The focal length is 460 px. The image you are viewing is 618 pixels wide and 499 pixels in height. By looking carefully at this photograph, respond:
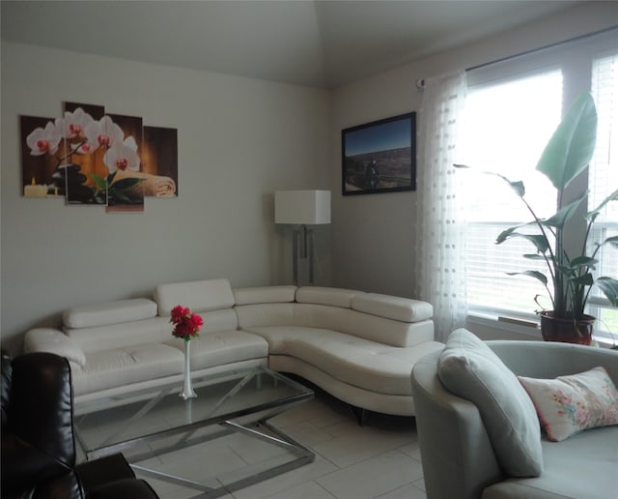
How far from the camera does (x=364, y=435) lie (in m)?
2.92

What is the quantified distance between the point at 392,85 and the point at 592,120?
195cm

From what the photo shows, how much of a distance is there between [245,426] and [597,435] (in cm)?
198

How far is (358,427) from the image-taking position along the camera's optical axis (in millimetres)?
3037

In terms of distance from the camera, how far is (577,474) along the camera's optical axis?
63.6 inches

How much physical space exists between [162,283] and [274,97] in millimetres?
2134

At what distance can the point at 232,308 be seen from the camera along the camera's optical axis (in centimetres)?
402

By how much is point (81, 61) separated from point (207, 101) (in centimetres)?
105

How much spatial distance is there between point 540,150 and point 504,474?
2.34 meters

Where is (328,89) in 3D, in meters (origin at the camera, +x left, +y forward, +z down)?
(-0.21, 4.94, -1.72)

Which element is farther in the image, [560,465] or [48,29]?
[48,29]

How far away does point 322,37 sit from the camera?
4137 millimetres

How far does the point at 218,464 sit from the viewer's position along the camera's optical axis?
8.56 feet

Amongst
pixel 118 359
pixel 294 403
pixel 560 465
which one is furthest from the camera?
pixel 118 359

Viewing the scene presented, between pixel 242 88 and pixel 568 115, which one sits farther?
pixel 242 88

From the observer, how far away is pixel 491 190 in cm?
349

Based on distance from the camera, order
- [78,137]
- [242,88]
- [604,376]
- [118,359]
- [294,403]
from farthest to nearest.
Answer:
[242,88]
[78,137]
[118,359]
[294,403]
[604,376]

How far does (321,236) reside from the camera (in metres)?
4.96

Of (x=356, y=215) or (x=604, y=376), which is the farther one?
(x=356, y=215)

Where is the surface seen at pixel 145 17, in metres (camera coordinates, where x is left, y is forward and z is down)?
(1.24, 3.46, -1.75)

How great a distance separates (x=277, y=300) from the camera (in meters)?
4.14

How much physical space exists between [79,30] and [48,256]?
5.58 ft

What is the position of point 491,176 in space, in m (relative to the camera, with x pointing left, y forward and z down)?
(-1.38, 3.49, -0.55)
